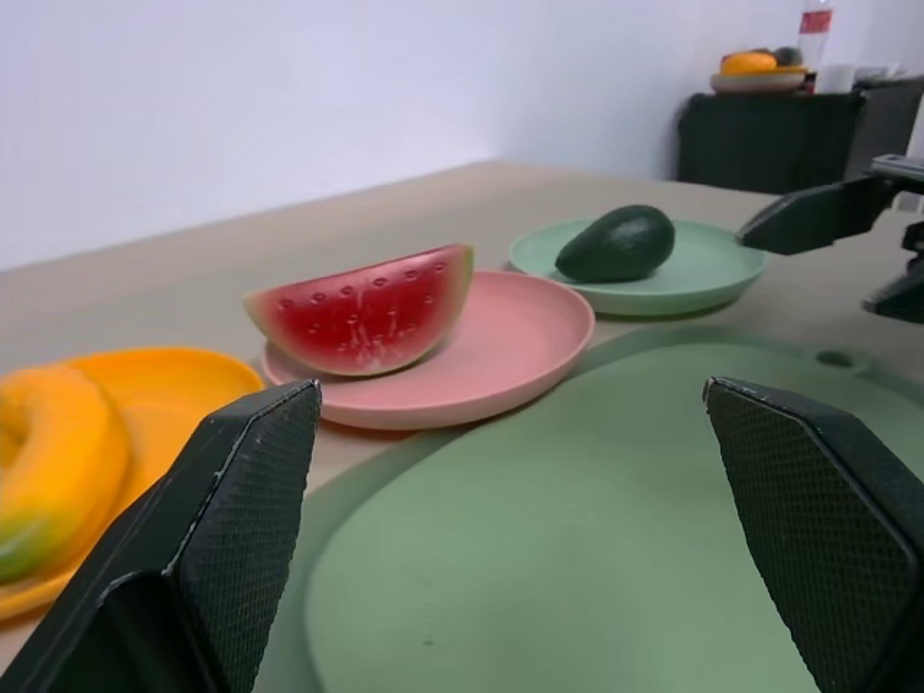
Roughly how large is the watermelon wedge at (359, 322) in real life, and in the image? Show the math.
Real size ≈ 11.1 cm
Opposite edges: (274, 343), (465, 297)
Apparent size = sqrt((465 - 274)^2 + (343 - 297)^2) = 196 px
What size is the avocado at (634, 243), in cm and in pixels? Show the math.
Real size ≈ 7.6 cm
Opposite edges: (568, 243), (673, 243)
Apparent size = 673 - 568 = 105 px
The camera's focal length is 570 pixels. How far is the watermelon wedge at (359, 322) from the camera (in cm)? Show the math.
Depth = focal length * real size / apparent size = 570 * 11.1 / 196 = 32.3 cm
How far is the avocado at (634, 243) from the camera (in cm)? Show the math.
Depth = focal length * real size / apparent size = 570 * 7.6 / 105 = 41.3 cm
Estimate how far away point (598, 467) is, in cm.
24.6
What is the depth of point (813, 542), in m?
0.07
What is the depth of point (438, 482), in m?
0.24
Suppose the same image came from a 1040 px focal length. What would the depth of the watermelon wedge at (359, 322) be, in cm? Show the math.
Depth = focal length * real size / apparent size = 1040 * 11.1 / 196 = 58.9 cm
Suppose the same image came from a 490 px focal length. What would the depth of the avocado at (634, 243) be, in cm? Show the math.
Depth = focal length * real size / apparent size = 490 * 7.6 / 105 = 35.5 cm
